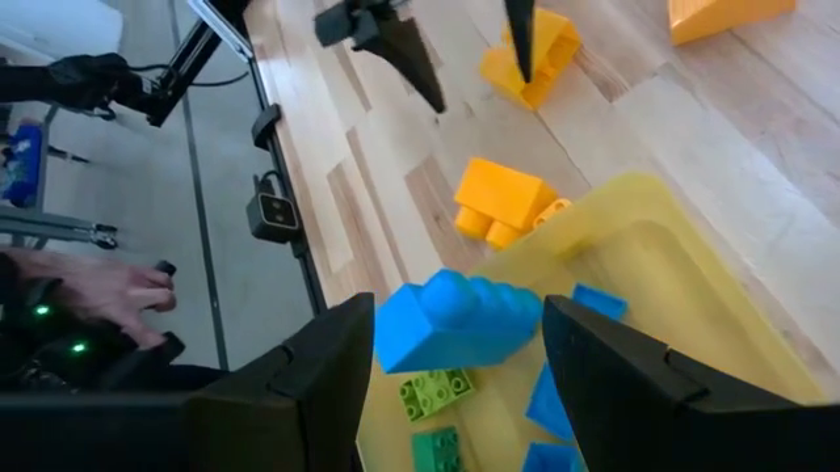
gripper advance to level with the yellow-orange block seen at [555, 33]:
250 millimetres
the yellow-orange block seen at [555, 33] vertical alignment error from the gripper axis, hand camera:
87 millimetres up
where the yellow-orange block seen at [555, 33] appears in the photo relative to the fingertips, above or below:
above
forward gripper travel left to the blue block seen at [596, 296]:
148 millimetres
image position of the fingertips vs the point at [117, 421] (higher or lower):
higher
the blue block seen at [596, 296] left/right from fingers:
102 millimetres to the right
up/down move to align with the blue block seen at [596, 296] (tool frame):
76 millimetres down
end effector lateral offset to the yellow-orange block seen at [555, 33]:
87 millimetres to the right
